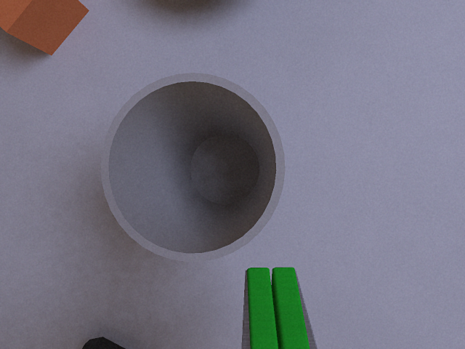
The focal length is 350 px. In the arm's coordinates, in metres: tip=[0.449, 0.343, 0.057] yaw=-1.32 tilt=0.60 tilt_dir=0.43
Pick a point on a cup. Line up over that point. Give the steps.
Cup: pixel (192, 167)
Spot straight below the gripper: (273, 238)
Offset right in the picture ≈ -0.046 m
Offset up in the picture ≈ 0.043 m
Picture right, in the arm's axes = (cos(yaw), sin(yaw)) = (cos(-1.32), sin(-1.32)) = (0.248, -0.969)
Picture up, in the arm's axes = (-sin(yaw), cos(yaw)) = (0.969, 0.248)
Move = offset right × picture right + offset up × picture up = -0.046 × (0.248, -0.969) + 0.043 × (0.969, 0.248) = (0.030, 0.055) m
New position = tip + move = (0.449, 0.343) + (0.030, 0.055) = (0.479, 0.398) m
Length of the move = √(0.030² + 0.055²) = 0.063 m
Already lined up (within 0.02 m)? 0.063 ≥ 0.02, so no
